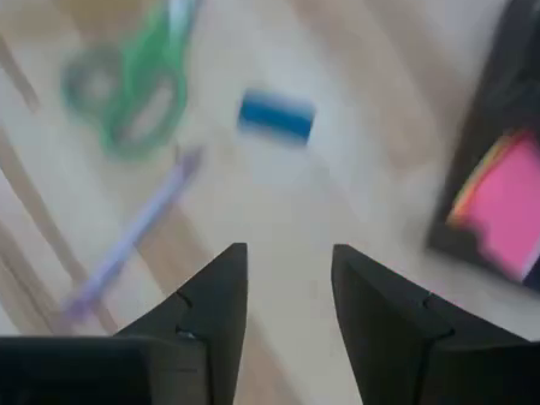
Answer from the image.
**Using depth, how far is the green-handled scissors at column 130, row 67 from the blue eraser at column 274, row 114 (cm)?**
10.0cm

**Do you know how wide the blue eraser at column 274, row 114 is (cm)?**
2.5cm

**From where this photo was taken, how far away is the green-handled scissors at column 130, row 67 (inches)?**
10.1in

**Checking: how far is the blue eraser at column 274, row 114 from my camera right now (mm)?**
266mm

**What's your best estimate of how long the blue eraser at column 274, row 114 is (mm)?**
49mm

